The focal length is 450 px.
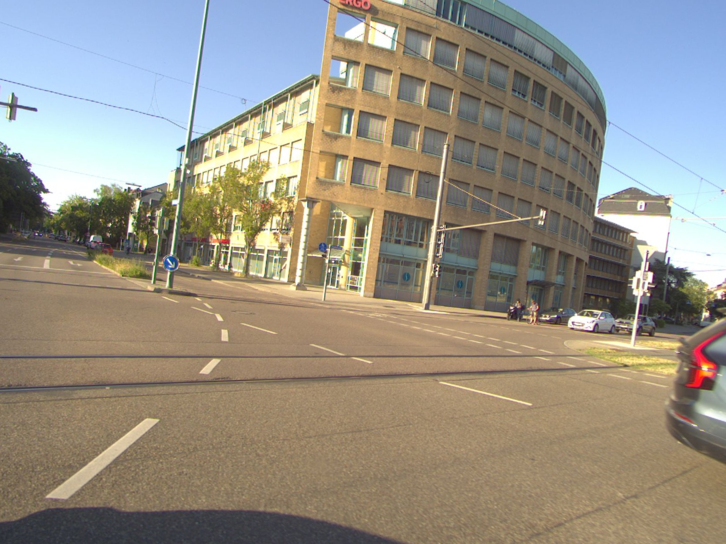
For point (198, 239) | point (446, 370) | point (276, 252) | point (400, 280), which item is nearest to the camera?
point (446, 370)

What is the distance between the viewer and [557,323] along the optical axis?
36265 mm

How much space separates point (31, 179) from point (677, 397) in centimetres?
8966

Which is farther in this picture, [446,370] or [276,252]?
[276,252]

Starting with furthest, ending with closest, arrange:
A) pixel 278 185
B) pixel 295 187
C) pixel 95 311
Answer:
pixel 295 187 > pixel 278 185 > pixel 95 311

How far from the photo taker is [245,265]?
146 ft

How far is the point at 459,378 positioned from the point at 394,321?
34.9 feet

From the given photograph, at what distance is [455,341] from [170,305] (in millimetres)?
8874

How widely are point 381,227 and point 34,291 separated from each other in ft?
83.6

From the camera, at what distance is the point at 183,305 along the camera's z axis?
14154 millimetres

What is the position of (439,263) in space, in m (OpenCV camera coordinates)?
(6.43, -0.66, 37.83)

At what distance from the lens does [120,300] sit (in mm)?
13638

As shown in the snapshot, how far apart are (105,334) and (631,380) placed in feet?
37.3

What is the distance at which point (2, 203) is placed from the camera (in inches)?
2790

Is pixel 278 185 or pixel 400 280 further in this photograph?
pixel 278 185

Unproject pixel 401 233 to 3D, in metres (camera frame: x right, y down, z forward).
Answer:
(3.63, -3.51, 42.66)

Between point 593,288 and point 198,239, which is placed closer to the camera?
point 198,239

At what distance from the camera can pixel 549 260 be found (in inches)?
1835

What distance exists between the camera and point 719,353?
13.4ft

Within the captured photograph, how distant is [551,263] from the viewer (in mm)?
46376

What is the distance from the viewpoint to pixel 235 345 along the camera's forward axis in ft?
27.7

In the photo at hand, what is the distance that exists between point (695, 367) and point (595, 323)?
28385 millimetres

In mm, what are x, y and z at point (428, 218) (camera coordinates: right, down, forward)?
(5335, -4194, 36928)
